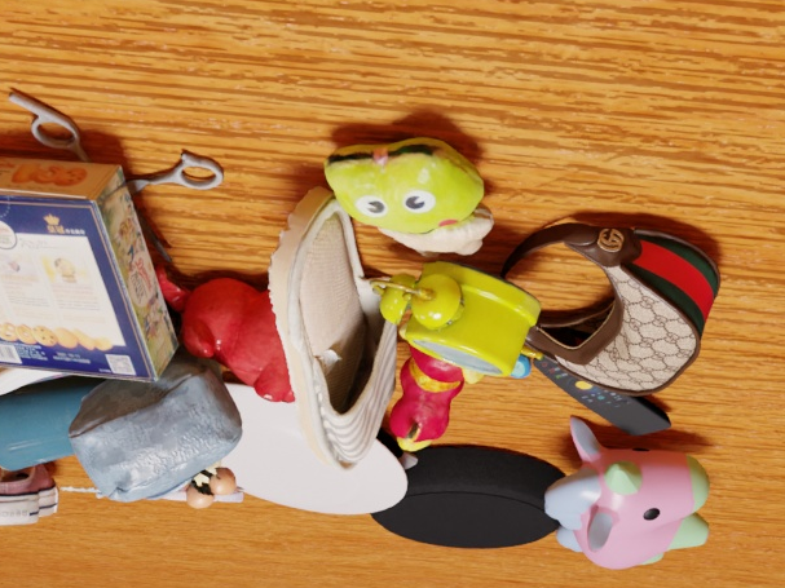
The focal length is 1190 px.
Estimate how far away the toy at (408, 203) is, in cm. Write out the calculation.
Opposite edges: (328, 185), (485, 185)
Real span parallel to the image plane ≈ 9.4 cm
Span in the image = 485 - 328 = 157 px
Depth = focal length × real span / span in the image = 1190 × 9.4 / 157 = 71.2 cm
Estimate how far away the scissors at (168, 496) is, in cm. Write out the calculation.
Opposite edges: (59, 490), (245, 495)
Real span parallel to the image plane ≈ 18.0 cm
Span in the image = √((245 - 59)² + (495 - 490)²) = 186 px
Depth = focal length × real span / span in the image = 1190 × 18.0 / 186 = 115.2 cm
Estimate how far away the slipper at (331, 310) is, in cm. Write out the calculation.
Opposite edges: (305, 195), (365, 455)
Real span parallel to the image plane ≈ 18.2 cm
Span in the image = √((365 - 305)² + (455 - 195)²) = 267 px
Depth = focal length × real span / span in the image = 1190 × 18.2 / 267 = 81.1 cm
